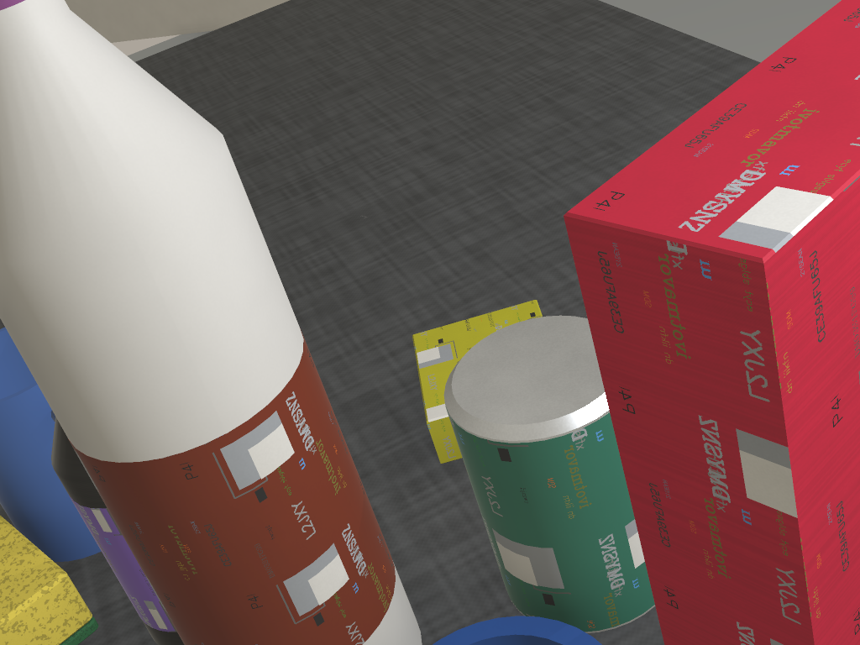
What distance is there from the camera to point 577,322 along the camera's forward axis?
45.4cm

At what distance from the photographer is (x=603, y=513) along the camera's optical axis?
43.1cm

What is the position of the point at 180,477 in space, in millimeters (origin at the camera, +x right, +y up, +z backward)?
(-81, -50, -379)

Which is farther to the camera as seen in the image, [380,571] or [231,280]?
[380,571]

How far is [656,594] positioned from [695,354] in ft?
0.381

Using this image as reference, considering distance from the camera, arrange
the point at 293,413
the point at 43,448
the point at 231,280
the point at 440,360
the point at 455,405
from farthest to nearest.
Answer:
the point at 440,360 > the point at 43,448 > the point at 455,405 > the point at 293,413 > the point at 231,280

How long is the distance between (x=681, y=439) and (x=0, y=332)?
40.2cm

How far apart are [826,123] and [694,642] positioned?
0.575ft

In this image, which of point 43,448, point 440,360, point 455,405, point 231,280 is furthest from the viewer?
point 440,360

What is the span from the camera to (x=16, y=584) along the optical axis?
0.531 m

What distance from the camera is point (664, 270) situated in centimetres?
29.1

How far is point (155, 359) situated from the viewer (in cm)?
35.5

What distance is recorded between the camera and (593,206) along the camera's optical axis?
12.07 inches

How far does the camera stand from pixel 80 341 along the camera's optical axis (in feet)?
1.148

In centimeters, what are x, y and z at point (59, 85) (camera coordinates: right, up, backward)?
(-10.5, 6.7, -33.1)

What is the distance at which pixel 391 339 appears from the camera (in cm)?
68.6

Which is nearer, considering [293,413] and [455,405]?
[293,413]

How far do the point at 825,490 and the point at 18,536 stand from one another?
395 millimetres

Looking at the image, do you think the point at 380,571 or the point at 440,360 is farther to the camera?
the point at 440,360

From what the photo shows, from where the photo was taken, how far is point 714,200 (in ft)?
0.960

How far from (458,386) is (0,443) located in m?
0.245

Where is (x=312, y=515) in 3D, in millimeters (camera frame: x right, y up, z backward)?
(-41, -67, -408)

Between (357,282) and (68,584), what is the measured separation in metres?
0.290
